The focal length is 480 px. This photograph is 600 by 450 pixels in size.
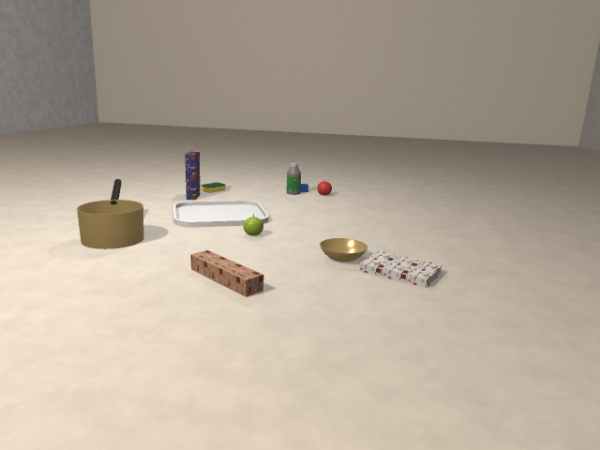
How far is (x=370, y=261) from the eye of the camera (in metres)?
1.200

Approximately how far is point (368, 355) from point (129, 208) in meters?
0.894

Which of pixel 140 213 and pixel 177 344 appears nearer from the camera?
pixel 177 344

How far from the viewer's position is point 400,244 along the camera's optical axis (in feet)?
4.625

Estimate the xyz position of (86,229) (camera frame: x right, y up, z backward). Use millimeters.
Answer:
(-561, -11, -1261)

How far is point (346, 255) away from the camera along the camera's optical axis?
1.206m

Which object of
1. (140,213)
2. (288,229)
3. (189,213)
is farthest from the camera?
(189,213)

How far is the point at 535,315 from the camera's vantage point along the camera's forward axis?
985 mm

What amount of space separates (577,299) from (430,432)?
0.637 m

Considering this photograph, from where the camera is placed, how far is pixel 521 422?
0.661 meters

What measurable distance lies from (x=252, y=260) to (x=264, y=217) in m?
0.416

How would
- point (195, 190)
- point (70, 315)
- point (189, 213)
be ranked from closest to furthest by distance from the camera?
point (70, 315)
point (189, 213)
point (195, 190)

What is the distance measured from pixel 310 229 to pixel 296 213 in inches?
7.84

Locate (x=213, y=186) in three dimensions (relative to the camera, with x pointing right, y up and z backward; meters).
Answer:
(-0.358, 0.161, -1.978)

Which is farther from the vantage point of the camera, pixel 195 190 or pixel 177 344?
pixel 195 190

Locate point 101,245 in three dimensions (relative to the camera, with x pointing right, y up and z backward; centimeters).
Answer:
(-52.3, -5.3, -126.5)

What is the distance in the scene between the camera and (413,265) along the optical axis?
1.180 m

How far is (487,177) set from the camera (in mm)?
2605

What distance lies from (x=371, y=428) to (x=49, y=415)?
1.405 feet

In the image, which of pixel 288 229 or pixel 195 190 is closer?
pixel 288 229

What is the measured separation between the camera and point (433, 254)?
4.368ft

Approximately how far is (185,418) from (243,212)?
1083 millimetres

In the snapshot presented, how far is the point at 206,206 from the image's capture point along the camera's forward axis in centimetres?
173.7
